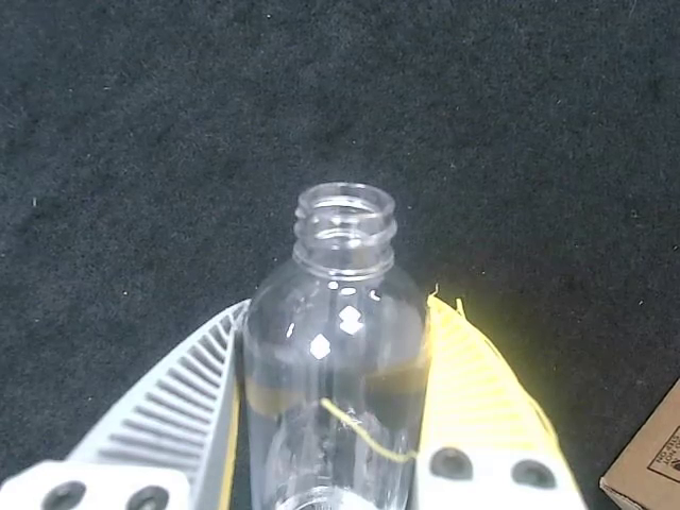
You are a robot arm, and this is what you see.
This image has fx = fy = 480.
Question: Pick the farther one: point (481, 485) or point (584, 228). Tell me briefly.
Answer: Between point (481, 485) and point (584, 228), the more distant from the lens is point (584, 228).

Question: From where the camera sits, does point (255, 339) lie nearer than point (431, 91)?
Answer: yes

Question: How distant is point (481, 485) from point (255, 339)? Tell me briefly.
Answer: Taking depth into account, point (255, 339) and point (481, 485) are 5.4cm apart.

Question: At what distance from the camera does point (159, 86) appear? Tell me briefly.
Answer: Along the camera's viewing axis, point (159, 86) is 18.7cm out.

